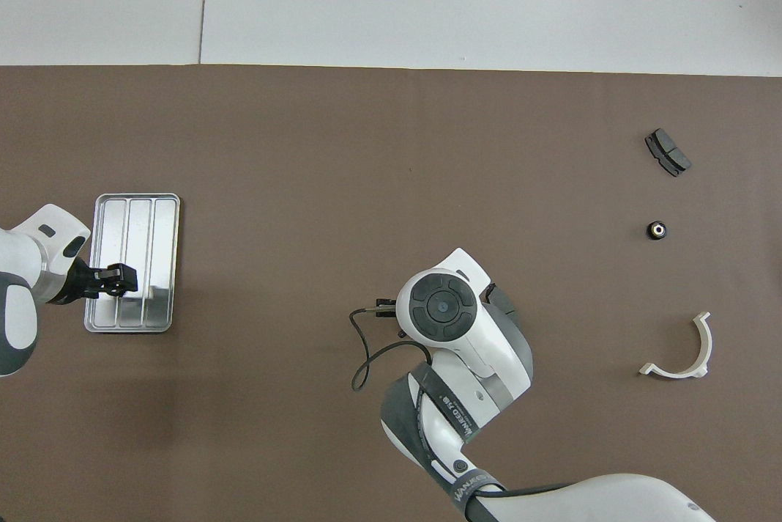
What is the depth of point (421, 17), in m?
0.949
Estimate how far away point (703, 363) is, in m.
0.849
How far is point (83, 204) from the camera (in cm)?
88.8
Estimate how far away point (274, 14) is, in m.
0.944
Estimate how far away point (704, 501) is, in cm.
82.6
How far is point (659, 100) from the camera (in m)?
0.926
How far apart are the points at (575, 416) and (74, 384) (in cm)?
84.6
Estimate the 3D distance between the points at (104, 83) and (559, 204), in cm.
86.3
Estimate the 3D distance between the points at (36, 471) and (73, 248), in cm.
43.5
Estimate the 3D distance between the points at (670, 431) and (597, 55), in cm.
68.6
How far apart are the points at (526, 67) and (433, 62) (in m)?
0.173
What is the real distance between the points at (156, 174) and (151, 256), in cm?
15.1
